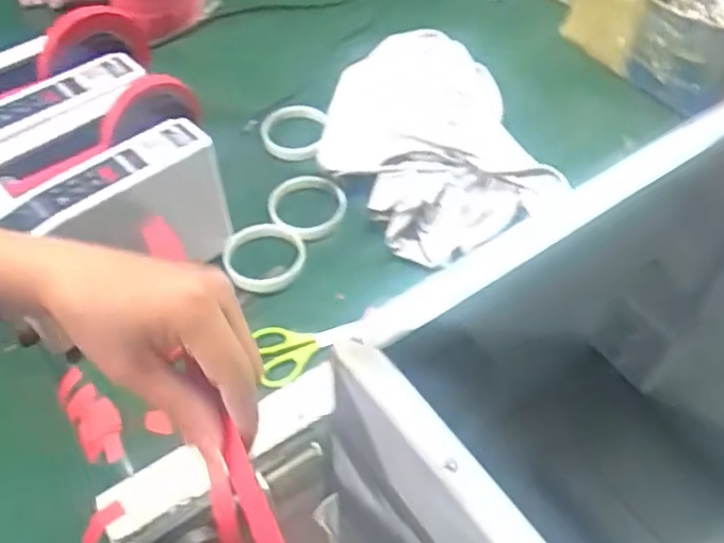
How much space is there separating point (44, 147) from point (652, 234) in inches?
21.03

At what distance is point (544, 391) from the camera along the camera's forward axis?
61.8cm

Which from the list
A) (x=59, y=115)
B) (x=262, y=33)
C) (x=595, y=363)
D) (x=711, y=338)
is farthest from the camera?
(x=262, y=33)

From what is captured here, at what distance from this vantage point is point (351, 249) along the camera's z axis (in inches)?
28.66

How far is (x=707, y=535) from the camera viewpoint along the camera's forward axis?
0.55m

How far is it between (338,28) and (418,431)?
888 millimetres

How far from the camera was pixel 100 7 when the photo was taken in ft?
2.32

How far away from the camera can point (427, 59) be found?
0.87 meters

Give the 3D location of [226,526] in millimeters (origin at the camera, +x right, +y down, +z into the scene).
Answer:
(-120, 226, 607)

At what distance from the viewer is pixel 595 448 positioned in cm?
59.9

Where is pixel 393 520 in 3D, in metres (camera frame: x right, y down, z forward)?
(0.016, 0.130, 0.358)

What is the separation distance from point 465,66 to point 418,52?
0.207 ft

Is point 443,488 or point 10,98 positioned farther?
point 10,98

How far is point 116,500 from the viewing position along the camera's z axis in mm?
559

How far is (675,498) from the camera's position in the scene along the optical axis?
0.57 meters

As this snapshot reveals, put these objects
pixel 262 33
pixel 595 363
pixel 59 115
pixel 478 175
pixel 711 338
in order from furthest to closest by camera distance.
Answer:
pixel 262 33
pixel 478 175
pixel 59 115
pixel 595 363
pixel 711 338

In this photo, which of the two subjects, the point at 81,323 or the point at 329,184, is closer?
the point at 81,323

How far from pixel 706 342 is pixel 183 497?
0.43 meters

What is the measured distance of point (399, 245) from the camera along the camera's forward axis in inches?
27.88

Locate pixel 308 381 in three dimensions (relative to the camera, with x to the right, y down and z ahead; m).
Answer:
(-0.050, 0.103, 0.637)

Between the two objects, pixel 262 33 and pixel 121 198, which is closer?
pixel 121 198

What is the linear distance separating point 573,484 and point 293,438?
249 mm

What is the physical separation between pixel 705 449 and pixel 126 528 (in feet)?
1.55
